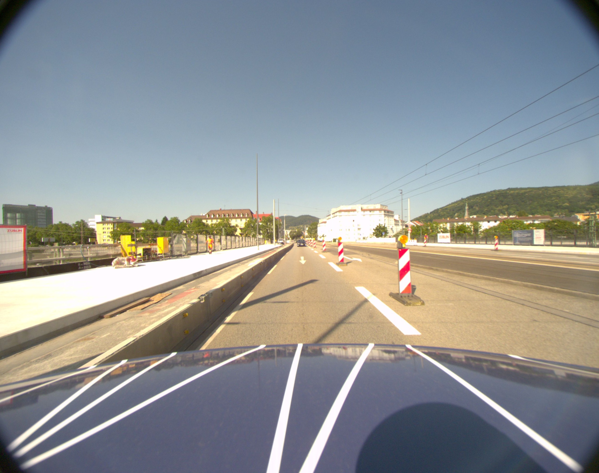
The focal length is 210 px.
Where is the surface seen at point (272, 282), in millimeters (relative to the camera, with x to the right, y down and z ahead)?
(-1058, 1626, 7878)

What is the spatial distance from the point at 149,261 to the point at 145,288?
26.7 ft

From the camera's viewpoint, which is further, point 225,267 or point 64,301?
point 225,267

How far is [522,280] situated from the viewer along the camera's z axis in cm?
619

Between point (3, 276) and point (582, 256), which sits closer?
point (3, 276)

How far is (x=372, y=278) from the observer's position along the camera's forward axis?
796 cm

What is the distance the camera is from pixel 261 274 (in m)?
8.87

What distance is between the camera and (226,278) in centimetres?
897

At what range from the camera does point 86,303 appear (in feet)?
17.1

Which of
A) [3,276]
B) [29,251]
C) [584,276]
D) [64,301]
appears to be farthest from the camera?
[29,251]

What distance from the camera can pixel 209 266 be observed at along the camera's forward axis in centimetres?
1153

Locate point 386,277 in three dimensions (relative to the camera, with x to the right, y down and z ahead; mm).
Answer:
(3271, 1473, 8053)

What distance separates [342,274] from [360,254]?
342 inches

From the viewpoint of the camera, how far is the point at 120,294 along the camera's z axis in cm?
597

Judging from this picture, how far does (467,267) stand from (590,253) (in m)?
17.0

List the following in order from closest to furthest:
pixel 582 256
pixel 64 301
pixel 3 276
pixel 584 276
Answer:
pixel 64 301
pixel 584 276
pixel 3 276
pixel 582 256

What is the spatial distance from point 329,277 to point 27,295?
9088 millimetres

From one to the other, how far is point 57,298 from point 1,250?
4620 millimetres

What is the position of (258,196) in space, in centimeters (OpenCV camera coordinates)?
(-529, -524, 2615)

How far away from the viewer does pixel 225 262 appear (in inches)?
543

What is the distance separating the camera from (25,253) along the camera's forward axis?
809 cm

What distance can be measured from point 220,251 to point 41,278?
15804 millimetres

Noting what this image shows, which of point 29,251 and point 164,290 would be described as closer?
point 164,290
